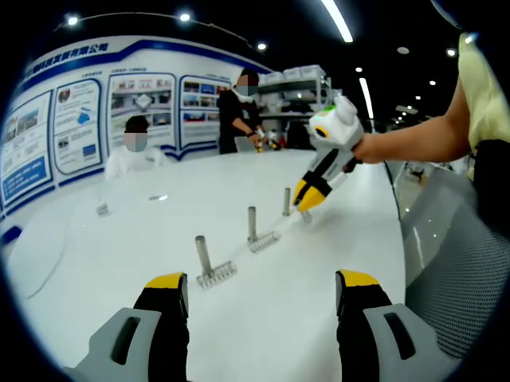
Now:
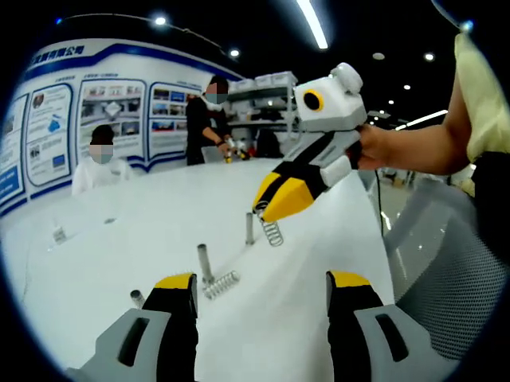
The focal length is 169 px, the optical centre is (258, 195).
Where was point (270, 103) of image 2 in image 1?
[299, 95]
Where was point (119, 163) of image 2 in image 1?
[153, 151]
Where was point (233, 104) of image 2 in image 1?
[262, 96]
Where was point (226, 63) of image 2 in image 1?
[254, 56]
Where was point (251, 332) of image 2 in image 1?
[286, 277]
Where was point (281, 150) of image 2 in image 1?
[311, 141]
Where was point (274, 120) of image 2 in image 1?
[304, 112]
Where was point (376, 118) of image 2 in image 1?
[404, 114]
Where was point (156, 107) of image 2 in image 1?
[187, 99]
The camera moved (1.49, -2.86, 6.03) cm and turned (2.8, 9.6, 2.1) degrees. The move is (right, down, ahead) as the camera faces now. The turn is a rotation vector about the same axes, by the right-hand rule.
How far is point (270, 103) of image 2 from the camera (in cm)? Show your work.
Same point in image 1: (299, 95)
Lens distortion: too large to triangulate
Estimated depth ≈ 309.2 cm
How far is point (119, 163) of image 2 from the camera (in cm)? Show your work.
Same point in image 1: (153, 151)
Lens distortion: too large to triangulate
Estimated depth ≈ 99.2 cm
